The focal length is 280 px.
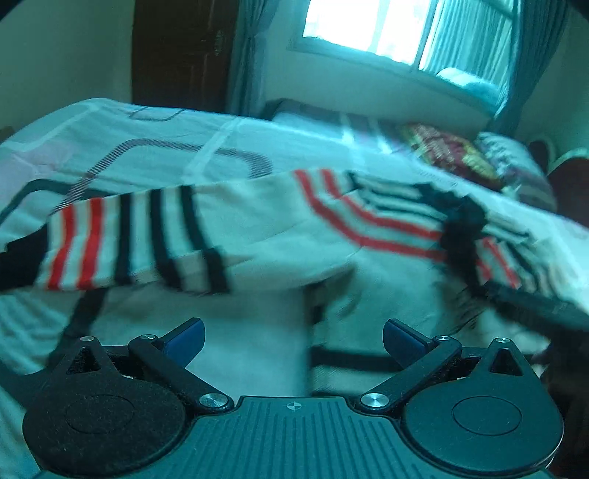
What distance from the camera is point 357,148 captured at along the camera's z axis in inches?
17.55

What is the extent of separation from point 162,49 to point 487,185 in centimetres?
216.0

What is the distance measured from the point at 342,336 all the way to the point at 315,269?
5.8 centimetres

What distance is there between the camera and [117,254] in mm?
208

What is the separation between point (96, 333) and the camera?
160 mm

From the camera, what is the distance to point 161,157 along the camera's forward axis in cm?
32.8

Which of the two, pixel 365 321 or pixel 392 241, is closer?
pixel 365 321

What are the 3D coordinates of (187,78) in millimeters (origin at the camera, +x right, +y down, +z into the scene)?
(-723, -1197, 1474)

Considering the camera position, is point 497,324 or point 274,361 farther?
point 497,324

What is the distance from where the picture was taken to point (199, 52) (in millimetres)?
1350

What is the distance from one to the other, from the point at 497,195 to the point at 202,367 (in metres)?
0.640

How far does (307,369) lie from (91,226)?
0.795 ft

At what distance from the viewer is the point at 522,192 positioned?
1106mm

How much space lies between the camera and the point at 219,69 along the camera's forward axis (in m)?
1.443

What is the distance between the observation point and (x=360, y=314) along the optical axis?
21.2 cm

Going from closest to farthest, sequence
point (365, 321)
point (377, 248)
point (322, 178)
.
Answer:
point (365, 321) → point (377, 248) → point (322, 178)

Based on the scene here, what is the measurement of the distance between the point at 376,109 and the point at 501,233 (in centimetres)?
158.0

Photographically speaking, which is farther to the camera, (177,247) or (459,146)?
(459,146)

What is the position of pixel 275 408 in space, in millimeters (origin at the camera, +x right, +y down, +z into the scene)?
(-5, 38, 62)

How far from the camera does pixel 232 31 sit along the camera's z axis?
126.4 centimetres

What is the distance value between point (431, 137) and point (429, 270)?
4.382 ft

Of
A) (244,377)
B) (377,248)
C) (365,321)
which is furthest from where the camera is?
(377,248)

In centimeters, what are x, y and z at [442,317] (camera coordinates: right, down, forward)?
(13.7, 5.6, 22.6)
